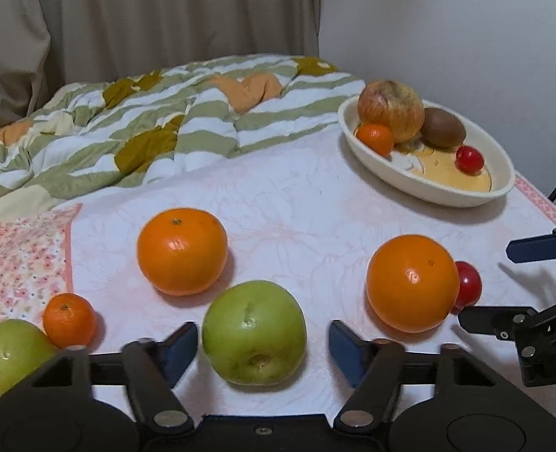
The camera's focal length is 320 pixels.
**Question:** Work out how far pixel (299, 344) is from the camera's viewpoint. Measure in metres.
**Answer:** 0.143 meters

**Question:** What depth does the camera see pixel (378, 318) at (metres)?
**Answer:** 0.188 meters

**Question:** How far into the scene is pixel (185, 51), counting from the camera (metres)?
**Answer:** 1.177 meters

